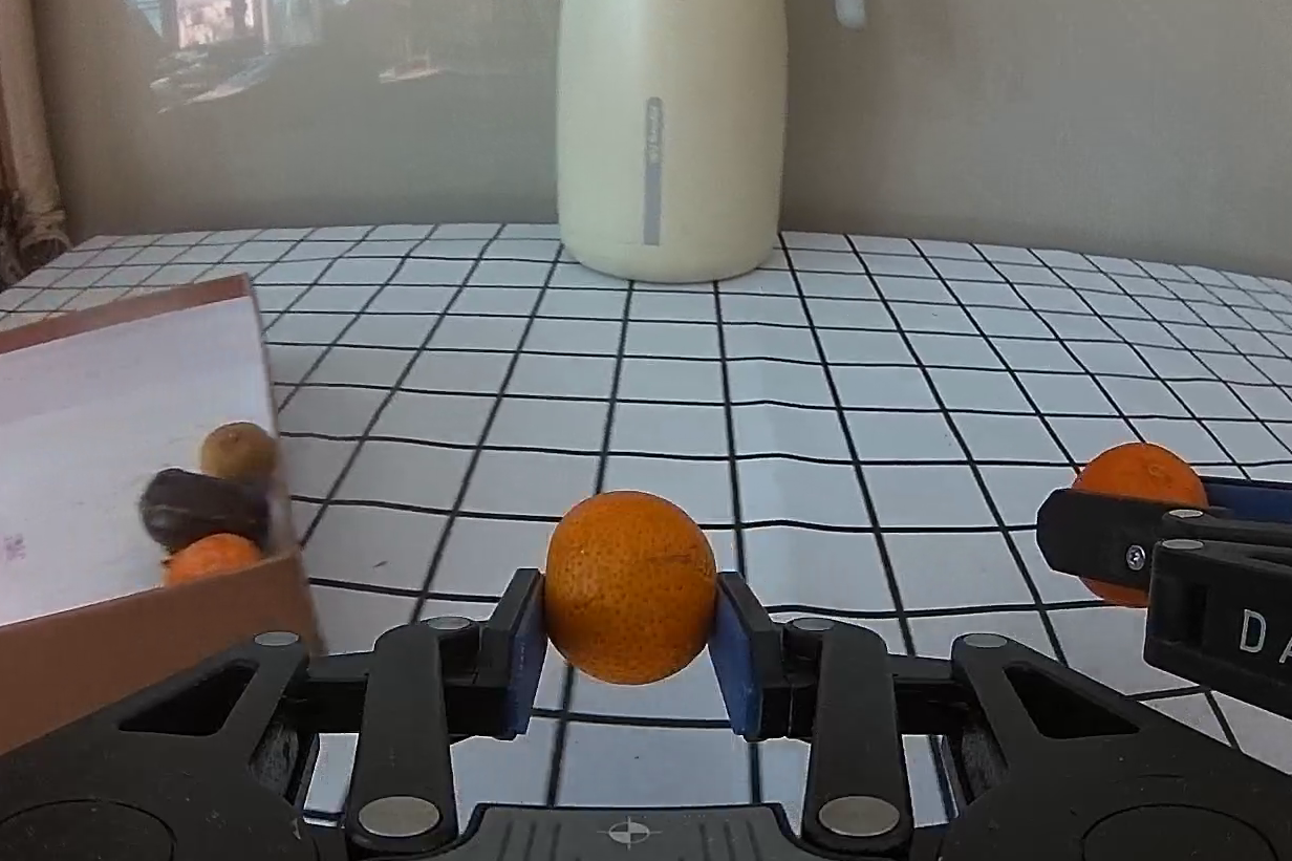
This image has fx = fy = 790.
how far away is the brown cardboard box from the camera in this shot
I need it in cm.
28.1 cm
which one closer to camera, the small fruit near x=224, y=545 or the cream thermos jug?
The small fruit
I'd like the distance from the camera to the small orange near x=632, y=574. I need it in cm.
13.4 cm
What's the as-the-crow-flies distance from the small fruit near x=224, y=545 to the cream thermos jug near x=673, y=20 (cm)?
31.7 cm
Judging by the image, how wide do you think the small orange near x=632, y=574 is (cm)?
3.1 cm
